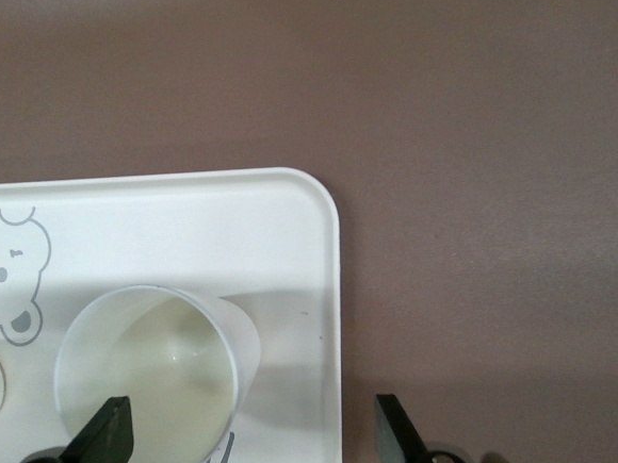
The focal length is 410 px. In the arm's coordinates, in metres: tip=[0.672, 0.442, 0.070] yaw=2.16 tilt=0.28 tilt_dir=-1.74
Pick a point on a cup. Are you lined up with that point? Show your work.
Cup: at (174, 350)
Where the gripper would land: (284, 367)
Gap right in the picture ≈ -0.062 m
Gap up in the picture ≈ 0.009 m
Picture right, in the arm's axes = (cos(yaw), sin(yaw)) = (cos(2.16), sin(2.16)) = (-0.556, 0.831)
Picture up, in the arm's axes = (-sin(yaw), cos(yaw)) = (-0.831, -0.556)
Move = gap right × picture right + gap up × picture up = -0.062 × (-0.556, 0.831) + 0.009 × (-0.831, -0.556) = (0.027, -0.057) m
New position = tip + move = (0.672, 0.442) + (0.027, -0.057) = (0.699, 0.385) m
Length of the move = √(0.027² + (-0.057)²) = 0.063 m
Lined up (within 0.02 m)? 0.063 ≥ 0.02, so no
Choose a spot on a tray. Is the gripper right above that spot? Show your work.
Tray: at (245, 236)
Where the gripper would land: (284, 367)
Gap right in the picture ≈ -0.022 m
Gap up in the picture ≈ 0.074 m
Picture right, in the arm's axes = (cos(yaw), sin(yaw)) = (cos(2.16), sin(2.16)) = (-0.556, 0.831)
Picture up, in the arm's axes = (-sin(yaw), cos(yaw)) = (-0.831, -0.556)
Move = gap right × picture right + gap up × picture up = -0.022 × (-0.556, 0.831) + 0.074 × (-0.831, -0.556) = (-0.049, -0.059) m
New position = tip + move = (0.672, 0.442) + (-0.049, -0.059) = (0.623, 0.383) m
Length of the move = √((-0.049)² + (-0.059)²) = 0.077 m
Lined up (within 0.02 m)? 0.077 ≥ 0.02, so no
